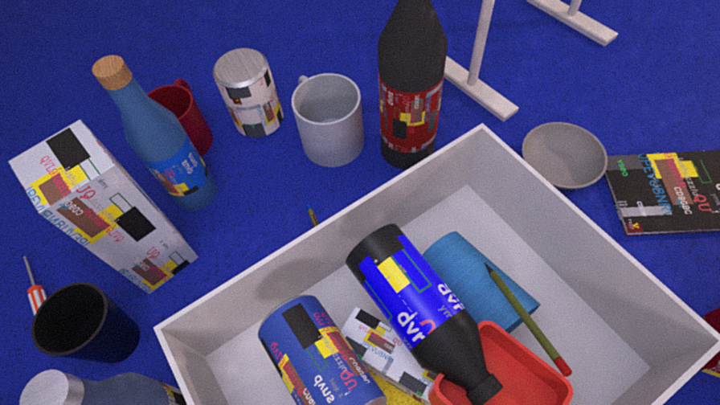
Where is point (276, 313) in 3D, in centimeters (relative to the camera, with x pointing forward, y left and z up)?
(40.7, 7.5, -10.0)

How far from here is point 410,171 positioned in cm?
48.7

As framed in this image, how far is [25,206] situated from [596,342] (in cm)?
76.1

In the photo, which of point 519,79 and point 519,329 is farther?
point 519,79

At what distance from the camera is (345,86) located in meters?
0.62

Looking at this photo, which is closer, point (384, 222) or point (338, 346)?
point (338, 346)

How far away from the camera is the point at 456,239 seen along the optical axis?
495mm

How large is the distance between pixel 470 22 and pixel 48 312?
2.413 ft

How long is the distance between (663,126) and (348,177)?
45.4 centimetres

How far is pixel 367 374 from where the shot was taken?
38.6 cm

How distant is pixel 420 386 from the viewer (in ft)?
1.35

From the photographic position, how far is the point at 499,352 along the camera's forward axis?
1.381 feet

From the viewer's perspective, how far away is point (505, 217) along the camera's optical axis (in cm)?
57.3

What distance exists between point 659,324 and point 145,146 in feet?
1.82

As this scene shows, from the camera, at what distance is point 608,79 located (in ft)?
2.28

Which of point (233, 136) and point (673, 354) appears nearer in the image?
point (673, 354)

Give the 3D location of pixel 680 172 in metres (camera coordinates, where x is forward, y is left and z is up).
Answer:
(0.594, -0.420, 0.040)

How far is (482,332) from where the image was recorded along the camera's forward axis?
42.7cm

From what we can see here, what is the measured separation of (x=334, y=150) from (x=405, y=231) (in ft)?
0.48

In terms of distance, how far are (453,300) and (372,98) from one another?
401mm

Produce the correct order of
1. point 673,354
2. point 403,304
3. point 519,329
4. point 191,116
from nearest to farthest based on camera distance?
point 403,304
point 673,354
point 519,329
point 191,116

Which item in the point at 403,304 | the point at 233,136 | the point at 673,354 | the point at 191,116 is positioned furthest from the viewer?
the point at 233,136

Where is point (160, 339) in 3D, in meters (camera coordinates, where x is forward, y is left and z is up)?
(0.410, 0.181, -0.124)
